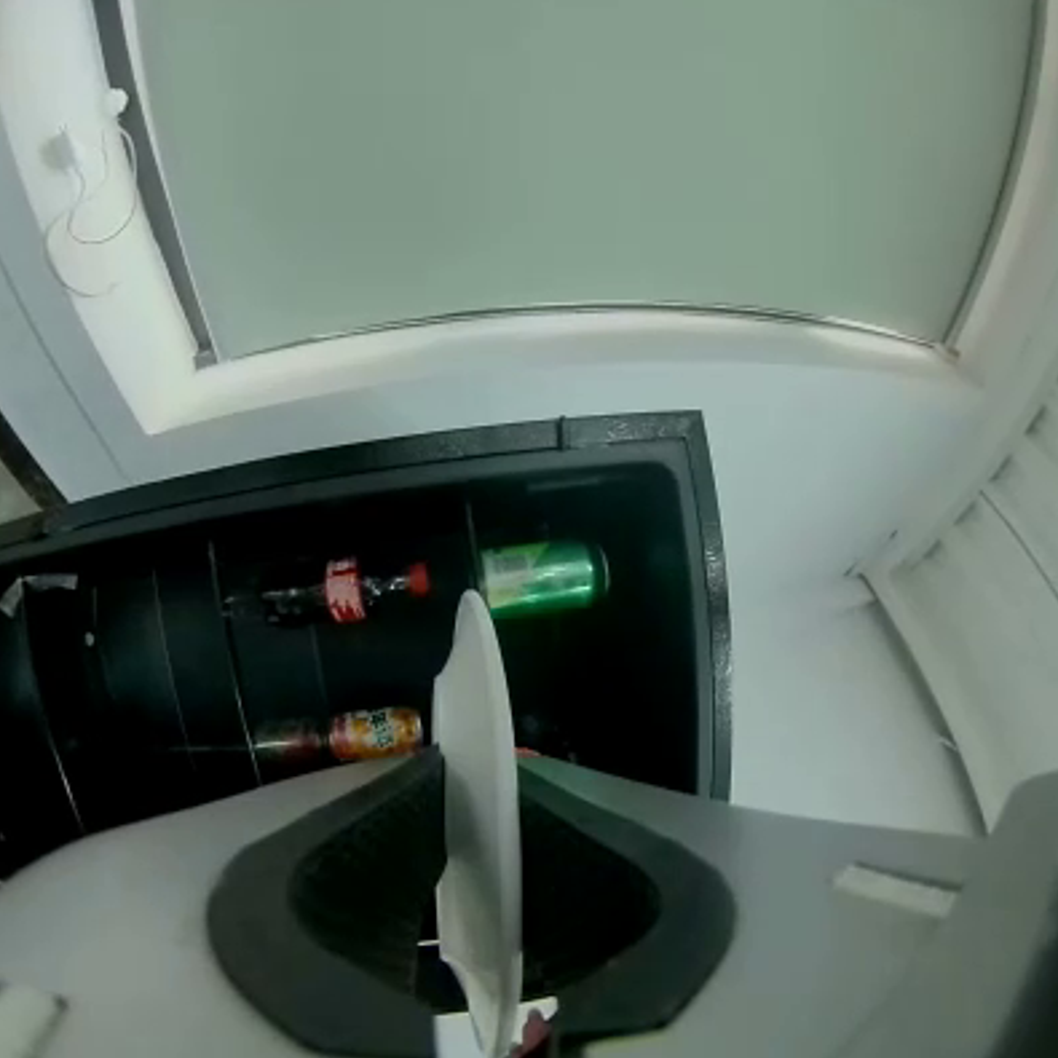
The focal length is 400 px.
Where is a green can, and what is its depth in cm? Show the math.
Position in the image: (537, 577)
Opposite edges: (482, 586), (607, 568)
Span in the image = sqrt((607 - 482)**2 + (586 - 568)**2) = 126 px
Physical span ~ 10.8 cm
Depth = focal length * physical span / span in the image = 400 * 10.8 / 126 = 34.3 cm
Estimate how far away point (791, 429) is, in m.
0.748
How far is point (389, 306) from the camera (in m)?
0.661
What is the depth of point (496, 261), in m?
0.620
